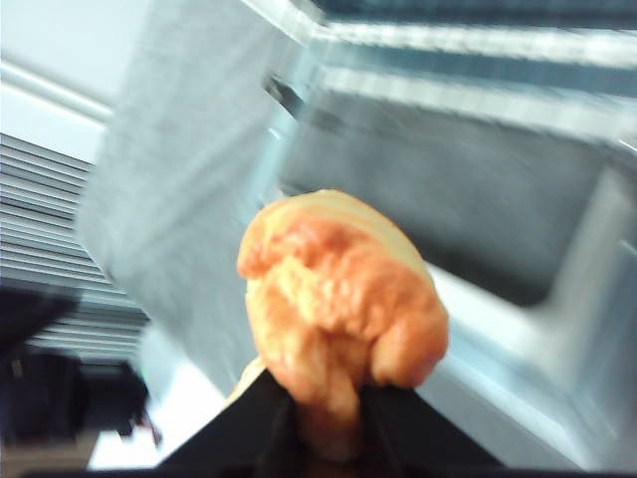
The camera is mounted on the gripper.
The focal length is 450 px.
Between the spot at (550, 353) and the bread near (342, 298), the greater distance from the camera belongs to the spot at (550, 353).
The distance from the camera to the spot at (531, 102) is 11 inches.
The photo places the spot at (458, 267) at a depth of 11 inches.
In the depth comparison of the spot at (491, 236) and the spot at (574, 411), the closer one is the spot at (574, 411).
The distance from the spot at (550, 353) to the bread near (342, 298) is 8 inches.
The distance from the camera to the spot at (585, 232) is 10 inches.
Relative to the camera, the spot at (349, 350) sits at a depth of 3 inches.
